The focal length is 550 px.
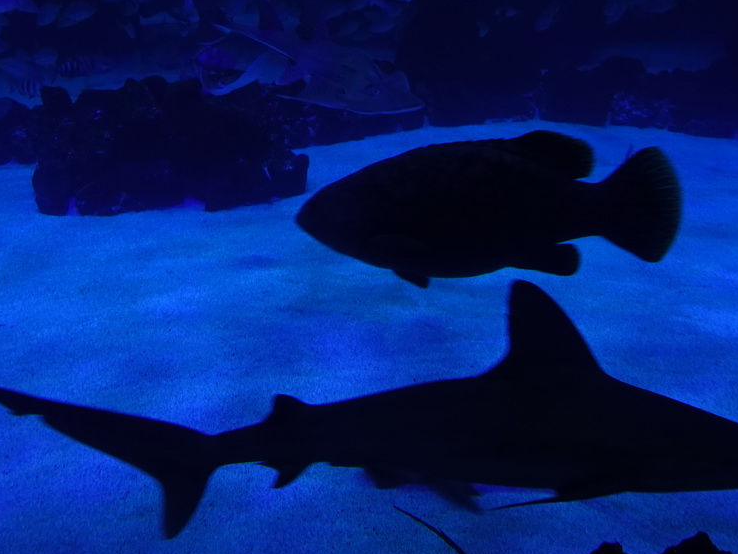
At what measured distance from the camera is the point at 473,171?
190cm

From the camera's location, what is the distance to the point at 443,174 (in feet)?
6.26

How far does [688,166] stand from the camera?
32.3 ft

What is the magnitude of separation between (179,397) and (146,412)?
0.76 ft

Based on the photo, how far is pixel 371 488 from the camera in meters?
2.98

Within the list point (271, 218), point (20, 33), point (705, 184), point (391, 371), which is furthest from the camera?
point (20, 33)

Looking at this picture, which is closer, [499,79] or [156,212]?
[156,212]

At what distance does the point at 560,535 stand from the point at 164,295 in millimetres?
3959

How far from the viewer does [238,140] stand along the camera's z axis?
8328 mm

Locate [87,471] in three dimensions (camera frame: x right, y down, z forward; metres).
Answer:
(-1.64, 1.13, 3.14)

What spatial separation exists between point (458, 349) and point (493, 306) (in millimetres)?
959

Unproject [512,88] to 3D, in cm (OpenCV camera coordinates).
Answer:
(347, -454, 1357)

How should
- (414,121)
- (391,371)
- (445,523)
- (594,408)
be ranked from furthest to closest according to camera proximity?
(414,121)
(391,371)
(445,523)
(594,408)

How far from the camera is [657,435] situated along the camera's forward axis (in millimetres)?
1771

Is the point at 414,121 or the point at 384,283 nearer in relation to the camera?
the point at 384,283

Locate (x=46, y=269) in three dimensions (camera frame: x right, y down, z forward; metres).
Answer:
(-3.42, -0.07, 5.82)

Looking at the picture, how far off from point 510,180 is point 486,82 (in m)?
12.5

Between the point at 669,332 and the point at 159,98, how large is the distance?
7.31 m

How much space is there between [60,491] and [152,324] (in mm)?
1831

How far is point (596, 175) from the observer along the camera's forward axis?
325 inches

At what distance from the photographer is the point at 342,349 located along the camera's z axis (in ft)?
13.9

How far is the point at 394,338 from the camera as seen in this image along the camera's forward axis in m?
4.40

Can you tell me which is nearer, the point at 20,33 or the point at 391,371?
the point at 391,371
